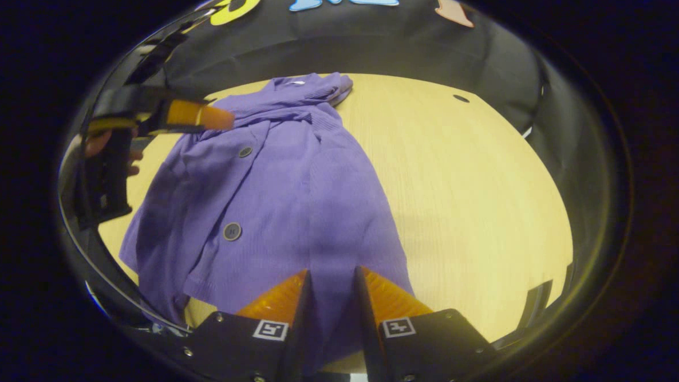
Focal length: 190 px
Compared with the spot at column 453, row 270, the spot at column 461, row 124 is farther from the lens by 162 mm.
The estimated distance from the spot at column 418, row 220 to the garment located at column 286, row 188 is 141 mm.
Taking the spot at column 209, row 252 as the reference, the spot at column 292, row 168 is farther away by 74 mm.
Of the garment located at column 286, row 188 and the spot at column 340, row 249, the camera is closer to the spot at column 340, row 249.
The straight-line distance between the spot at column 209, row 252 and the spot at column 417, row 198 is 225 mm.
